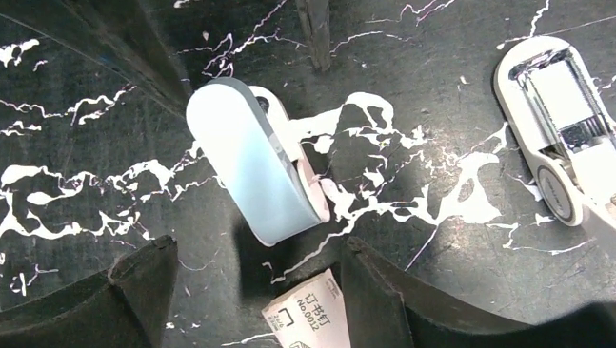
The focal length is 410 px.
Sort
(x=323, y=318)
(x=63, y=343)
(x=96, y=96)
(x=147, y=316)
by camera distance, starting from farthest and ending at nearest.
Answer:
(x=96, y=96) → (x=323, y=318) → (x=147, y=316) → (x=63, y=343)

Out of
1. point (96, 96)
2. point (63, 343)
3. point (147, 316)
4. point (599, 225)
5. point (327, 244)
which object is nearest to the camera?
point (63, 343)

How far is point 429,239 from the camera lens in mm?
168

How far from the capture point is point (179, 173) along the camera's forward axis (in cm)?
18.9

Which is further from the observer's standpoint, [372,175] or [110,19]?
[372,175]

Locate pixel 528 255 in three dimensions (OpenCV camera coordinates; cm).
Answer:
(8.4, 3.1, 16.1)

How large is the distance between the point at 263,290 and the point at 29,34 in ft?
0.585

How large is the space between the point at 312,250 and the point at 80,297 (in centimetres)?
10.6

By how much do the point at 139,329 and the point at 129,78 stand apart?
0.283 ft

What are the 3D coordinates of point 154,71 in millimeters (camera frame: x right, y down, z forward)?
(-58, -39, 154)

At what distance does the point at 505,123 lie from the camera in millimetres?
164

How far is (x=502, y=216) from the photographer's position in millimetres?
163

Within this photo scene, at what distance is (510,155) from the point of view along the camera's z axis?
163mm

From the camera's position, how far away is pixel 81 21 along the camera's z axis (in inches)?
4.51

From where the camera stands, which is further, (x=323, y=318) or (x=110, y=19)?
(x=323, y=318)

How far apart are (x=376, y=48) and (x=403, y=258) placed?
0.086 metres

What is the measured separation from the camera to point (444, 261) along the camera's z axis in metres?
0.167

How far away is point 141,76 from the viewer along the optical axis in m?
0.144

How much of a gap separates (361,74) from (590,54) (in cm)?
8.2

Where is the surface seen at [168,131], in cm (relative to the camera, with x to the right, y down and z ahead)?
(-6.5, -2.0, 19.1)

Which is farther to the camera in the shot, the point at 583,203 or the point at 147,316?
the point at 583,203

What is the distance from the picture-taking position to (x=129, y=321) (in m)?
0.096

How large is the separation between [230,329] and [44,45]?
172mm
